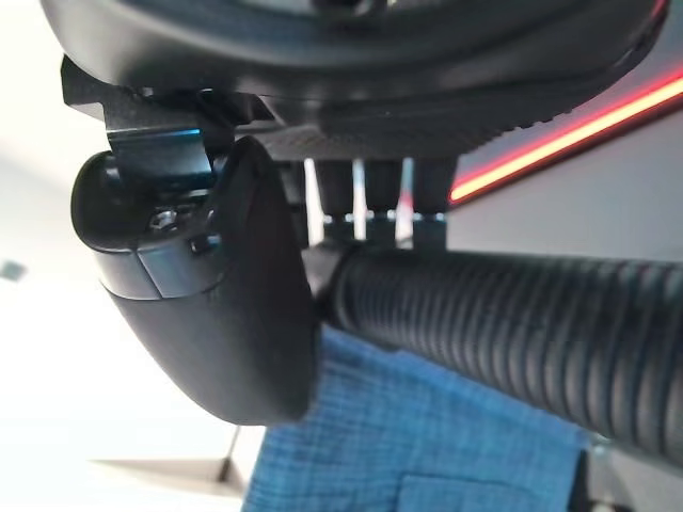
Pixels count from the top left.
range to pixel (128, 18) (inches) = 1.5
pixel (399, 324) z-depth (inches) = 3.1
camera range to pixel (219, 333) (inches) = 2.4
